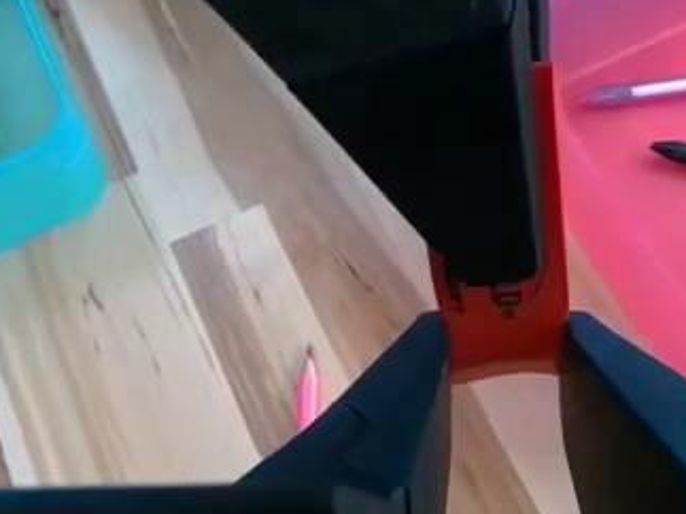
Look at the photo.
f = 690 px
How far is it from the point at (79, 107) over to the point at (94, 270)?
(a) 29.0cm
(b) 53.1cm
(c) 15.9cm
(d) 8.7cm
d
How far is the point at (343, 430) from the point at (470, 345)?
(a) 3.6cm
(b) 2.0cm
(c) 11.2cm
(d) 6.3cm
a
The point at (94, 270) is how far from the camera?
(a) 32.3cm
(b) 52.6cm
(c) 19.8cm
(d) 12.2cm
a
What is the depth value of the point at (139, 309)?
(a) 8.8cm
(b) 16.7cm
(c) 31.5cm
c
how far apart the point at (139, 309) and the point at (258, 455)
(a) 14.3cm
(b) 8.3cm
b
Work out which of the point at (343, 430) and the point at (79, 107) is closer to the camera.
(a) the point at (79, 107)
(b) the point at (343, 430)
b
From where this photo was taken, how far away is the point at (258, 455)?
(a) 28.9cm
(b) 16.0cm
a
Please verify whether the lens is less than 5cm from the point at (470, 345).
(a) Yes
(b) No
b
